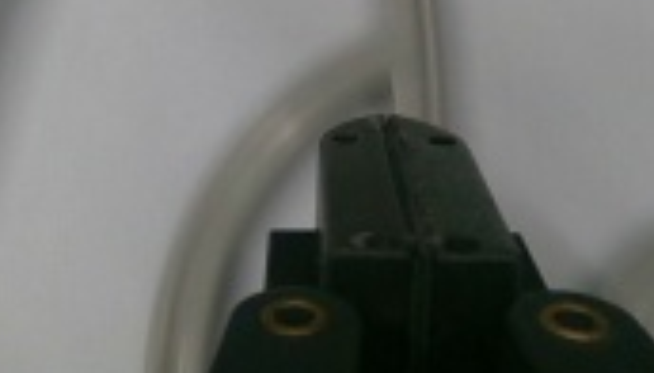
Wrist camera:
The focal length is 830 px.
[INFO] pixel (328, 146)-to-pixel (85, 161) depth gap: 6.0 cm.
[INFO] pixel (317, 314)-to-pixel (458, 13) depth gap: 10.4 cm.
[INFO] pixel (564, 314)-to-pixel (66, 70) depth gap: 9.2 cm.
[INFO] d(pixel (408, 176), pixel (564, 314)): 2.4 cm.
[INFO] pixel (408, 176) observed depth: 9.0 cm.
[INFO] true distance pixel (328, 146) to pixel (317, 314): 3.2 cm.
